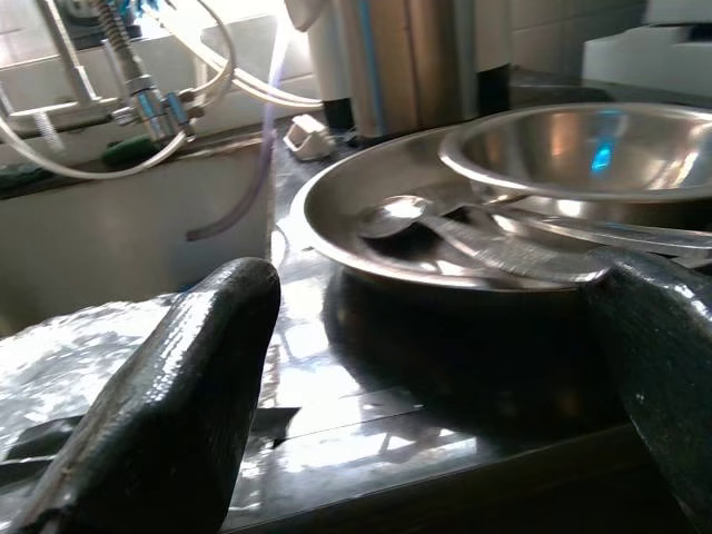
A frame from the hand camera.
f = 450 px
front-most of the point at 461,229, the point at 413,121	the point at 461,229
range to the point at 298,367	0.154 meters
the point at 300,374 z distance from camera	0.151 meters
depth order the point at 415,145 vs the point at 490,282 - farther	the point at 415,145
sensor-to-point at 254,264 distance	0.089 meters
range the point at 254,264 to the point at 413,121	0.296 meters
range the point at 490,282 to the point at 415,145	0.164 meters
